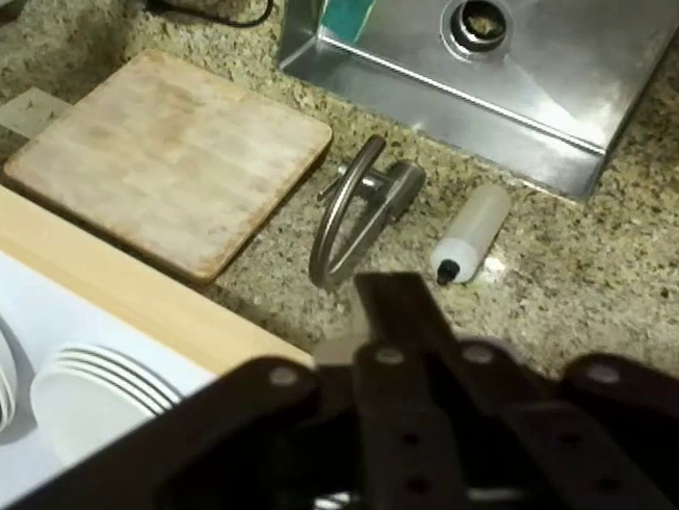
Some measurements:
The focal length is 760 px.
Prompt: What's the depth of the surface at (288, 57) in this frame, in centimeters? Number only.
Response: 123.7

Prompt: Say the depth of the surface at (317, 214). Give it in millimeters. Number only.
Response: 1169

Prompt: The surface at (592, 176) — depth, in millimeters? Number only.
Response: 1137

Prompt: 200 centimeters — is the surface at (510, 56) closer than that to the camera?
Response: Yes.

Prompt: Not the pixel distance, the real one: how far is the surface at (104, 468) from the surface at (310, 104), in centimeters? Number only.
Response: 115.9

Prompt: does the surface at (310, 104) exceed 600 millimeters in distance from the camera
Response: Yes.

